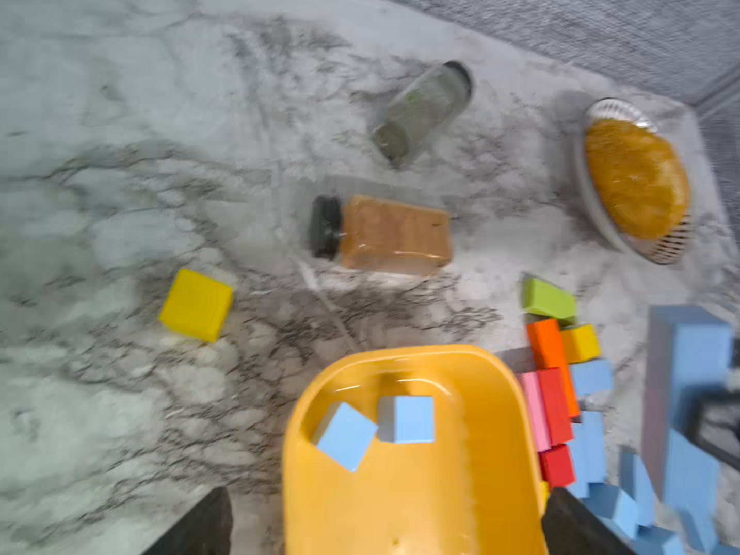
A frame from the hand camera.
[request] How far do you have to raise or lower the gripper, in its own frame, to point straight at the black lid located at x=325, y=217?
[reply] 3.5 centimetres up
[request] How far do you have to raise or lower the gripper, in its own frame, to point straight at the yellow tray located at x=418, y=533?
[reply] 15.9 centimetres down
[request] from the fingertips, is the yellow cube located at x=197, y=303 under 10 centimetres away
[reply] Nope
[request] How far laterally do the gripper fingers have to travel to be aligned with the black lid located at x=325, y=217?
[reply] 3.7 centimetres left
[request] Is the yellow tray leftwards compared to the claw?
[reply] Nope
